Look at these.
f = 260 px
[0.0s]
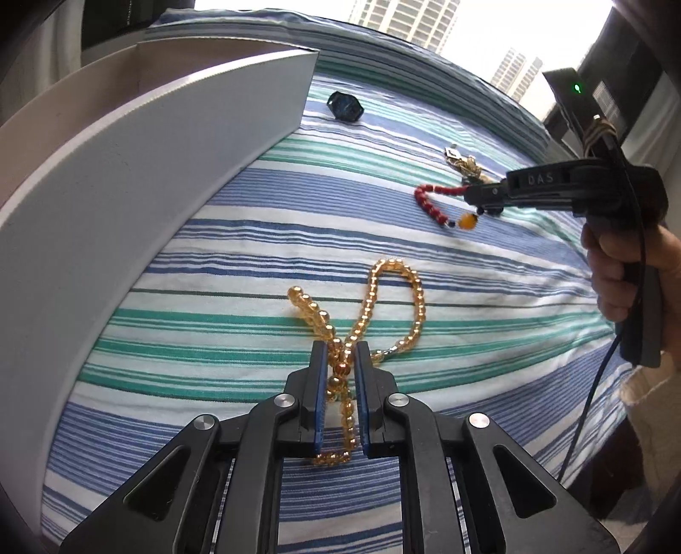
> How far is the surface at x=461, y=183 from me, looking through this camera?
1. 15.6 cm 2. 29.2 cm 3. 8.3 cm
2
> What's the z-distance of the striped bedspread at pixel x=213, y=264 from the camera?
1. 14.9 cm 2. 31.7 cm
1
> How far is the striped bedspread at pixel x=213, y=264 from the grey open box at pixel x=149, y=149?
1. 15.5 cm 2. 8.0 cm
2
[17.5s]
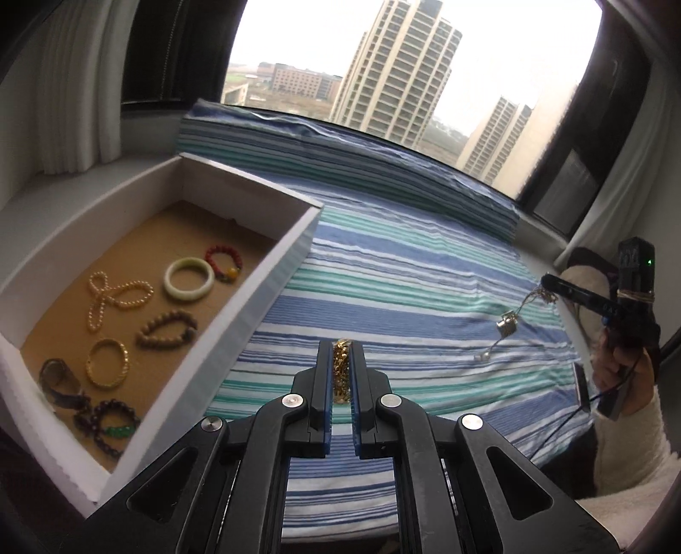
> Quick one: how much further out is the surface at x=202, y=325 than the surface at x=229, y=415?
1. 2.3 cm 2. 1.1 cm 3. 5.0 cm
3
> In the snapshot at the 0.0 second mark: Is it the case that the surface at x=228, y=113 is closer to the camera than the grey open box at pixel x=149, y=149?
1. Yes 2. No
2
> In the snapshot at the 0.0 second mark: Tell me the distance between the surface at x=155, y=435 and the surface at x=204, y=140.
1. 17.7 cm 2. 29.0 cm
1
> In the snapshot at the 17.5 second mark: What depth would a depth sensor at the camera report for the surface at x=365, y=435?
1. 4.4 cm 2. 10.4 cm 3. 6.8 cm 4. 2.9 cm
3
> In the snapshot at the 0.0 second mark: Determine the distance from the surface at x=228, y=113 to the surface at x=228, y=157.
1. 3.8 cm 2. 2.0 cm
1
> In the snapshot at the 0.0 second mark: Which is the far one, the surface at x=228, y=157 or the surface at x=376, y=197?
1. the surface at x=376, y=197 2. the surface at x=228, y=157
1
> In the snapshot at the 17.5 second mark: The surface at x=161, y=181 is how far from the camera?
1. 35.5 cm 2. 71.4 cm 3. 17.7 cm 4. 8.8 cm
1
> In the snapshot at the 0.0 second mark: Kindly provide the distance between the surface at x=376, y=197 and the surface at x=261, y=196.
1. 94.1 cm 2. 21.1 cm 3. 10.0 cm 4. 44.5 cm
3
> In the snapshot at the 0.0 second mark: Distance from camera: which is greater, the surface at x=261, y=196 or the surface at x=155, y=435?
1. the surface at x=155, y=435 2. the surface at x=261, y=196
2
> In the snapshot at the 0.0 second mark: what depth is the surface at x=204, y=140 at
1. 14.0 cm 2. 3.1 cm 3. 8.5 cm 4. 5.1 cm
1
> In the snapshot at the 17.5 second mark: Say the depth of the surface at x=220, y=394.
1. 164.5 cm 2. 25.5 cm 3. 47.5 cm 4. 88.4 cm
2
